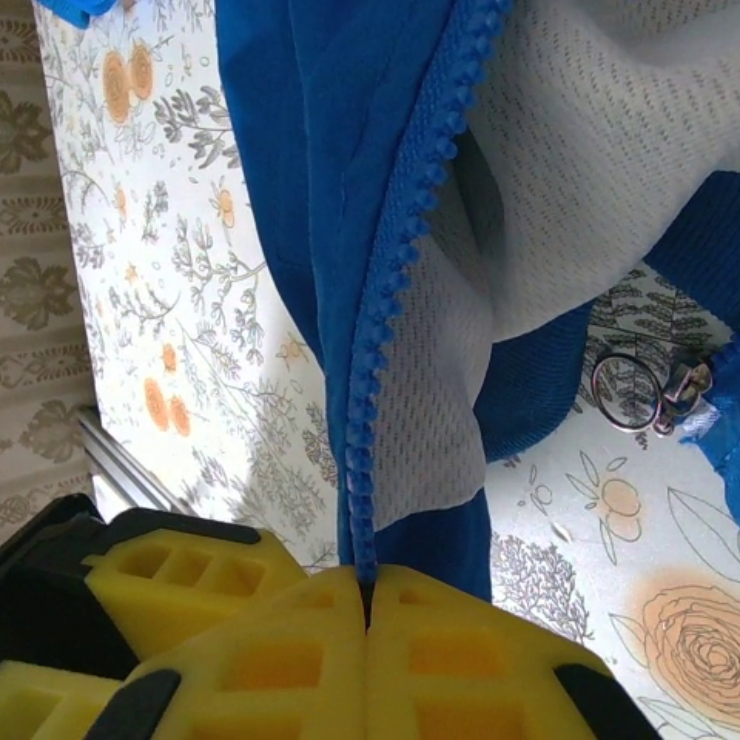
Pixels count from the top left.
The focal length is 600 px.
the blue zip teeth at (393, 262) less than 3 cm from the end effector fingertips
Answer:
No.
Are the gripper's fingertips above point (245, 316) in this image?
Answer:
No.
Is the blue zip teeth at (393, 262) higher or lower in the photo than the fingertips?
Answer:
Higher.
